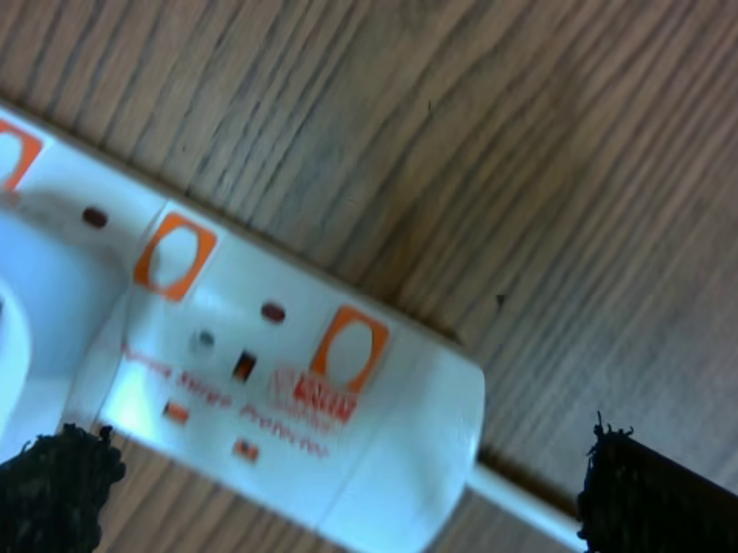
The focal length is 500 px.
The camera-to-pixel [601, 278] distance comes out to 16.0 centimetres.
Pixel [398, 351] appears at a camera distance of 14.0 centimetres.
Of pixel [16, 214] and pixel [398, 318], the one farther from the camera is pixel [398, 318].
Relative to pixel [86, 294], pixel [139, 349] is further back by 2.9 centimetres.
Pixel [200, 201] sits 15.7 centimetres from the camera.
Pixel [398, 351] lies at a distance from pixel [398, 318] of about 1.2 centimetres.
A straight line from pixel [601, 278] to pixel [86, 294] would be 14.6 centimetres long.
